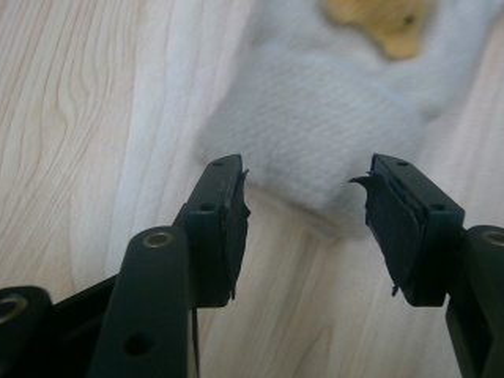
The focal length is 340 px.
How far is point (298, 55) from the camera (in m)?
0.147
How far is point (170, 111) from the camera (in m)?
0.164
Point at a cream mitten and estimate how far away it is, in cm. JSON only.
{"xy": [326, 104], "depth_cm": 14.4}
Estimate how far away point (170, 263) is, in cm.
6.7
